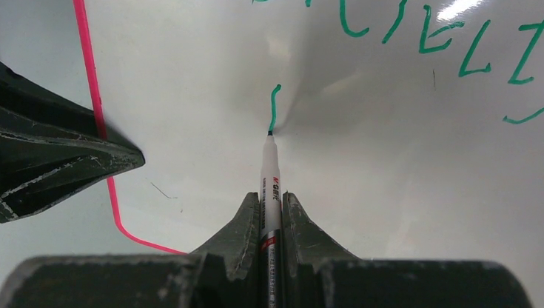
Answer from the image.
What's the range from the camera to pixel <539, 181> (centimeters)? Around 18.0 centimeters.
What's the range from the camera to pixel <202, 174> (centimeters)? Around 22.6 centimeters.
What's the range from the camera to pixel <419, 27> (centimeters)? Around 14.2 centimeters.
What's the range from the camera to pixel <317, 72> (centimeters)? Around 16.3 centimeters.
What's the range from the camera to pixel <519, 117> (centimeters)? Around 15.9 centimeters.
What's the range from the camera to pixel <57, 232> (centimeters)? Around 31.7 centimeters.
